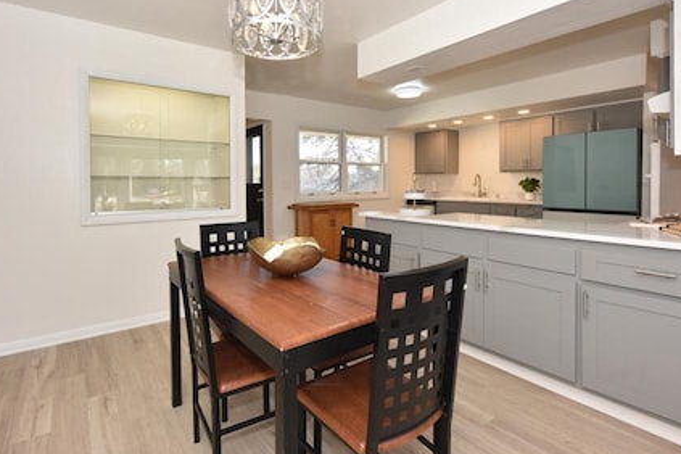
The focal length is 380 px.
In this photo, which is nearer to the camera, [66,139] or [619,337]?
[619,337]

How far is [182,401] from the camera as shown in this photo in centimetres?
216

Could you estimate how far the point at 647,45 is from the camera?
3414mm

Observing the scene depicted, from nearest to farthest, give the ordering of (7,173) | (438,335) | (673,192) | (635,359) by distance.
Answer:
1. (438,335)
2. (635,359)
3. (7,173)
4. (673,192)

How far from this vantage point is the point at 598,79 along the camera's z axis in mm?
3925

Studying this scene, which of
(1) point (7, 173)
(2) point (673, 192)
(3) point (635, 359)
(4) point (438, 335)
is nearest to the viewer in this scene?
(4) point (438, 335)

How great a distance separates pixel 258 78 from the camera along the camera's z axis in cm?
421

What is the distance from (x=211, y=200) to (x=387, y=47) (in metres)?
2.11

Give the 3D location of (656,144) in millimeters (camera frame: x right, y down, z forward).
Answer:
(2410, -669, 3047)

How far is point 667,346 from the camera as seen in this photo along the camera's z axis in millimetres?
1952

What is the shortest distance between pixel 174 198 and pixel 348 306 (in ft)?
8.28

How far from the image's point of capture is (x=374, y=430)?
118 cm

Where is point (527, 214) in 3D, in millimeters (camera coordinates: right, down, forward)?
(2434, -210, 5212)

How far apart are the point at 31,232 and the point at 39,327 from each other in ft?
2.31

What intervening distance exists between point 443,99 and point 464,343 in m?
3.67

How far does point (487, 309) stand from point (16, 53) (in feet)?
12.2

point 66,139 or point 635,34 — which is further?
point 635,34

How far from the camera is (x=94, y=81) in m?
2.76

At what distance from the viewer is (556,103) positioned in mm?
4425

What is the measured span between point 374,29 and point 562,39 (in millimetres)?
1610

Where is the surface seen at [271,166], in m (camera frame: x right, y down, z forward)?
(-0.99, -0.87, 5.11)

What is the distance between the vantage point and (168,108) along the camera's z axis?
3195 mm

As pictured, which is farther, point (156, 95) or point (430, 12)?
point (156, 95)
